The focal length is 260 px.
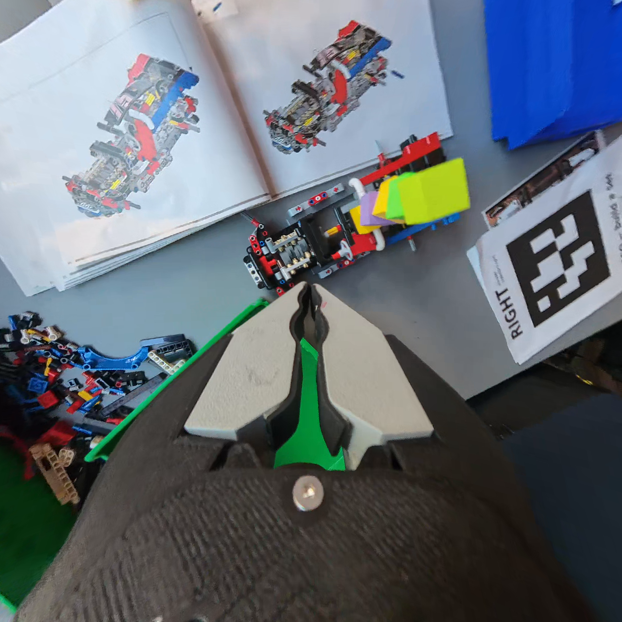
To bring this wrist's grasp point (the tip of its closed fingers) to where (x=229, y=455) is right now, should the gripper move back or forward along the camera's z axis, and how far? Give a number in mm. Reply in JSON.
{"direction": "back", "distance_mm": 93}

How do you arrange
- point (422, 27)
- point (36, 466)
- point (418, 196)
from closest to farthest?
point (418, 196), point (422, 27), point (36, 466)

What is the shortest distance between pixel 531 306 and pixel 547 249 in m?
0.086

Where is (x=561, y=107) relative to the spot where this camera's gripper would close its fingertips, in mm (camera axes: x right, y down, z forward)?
(238, -179, 95)

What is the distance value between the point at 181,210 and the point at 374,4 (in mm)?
300

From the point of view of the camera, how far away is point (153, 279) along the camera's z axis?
0.989 ft

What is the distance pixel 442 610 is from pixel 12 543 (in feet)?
1.408

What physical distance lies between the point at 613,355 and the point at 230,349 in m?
1.198

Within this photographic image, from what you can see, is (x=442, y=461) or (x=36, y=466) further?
(x=36, y=466)

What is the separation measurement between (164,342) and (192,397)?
281mm

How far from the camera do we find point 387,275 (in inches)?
13.88

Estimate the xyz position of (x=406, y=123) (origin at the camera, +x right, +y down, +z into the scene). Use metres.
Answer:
(0.114, -0.223, 0.311)

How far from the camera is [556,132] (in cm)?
29.9

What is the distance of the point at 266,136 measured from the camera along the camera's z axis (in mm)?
286

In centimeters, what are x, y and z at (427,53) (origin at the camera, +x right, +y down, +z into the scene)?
(13.4, -29.5, 29.9)

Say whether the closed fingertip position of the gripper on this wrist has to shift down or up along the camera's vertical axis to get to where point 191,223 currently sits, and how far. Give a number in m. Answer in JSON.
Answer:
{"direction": "up", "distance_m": 0.076}

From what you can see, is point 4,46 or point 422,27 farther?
point 422,27

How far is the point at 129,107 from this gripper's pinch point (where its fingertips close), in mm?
253

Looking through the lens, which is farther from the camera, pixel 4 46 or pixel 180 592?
pixel 4 46

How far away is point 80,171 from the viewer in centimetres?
25.4

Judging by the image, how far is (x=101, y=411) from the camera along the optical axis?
1.044 ft

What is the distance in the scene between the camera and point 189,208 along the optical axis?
0.266m

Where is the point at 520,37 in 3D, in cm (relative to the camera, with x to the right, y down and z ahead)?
(21.6, -28.1, 26.9)

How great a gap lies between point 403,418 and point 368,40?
39.1 cm

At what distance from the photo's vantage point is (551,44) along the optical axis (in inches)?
9.55

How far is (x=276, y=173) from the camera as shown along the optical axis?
296mm

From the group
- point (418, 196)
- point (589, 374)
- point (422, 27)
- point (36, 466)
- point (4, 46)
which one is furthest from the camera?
point (589, 374)
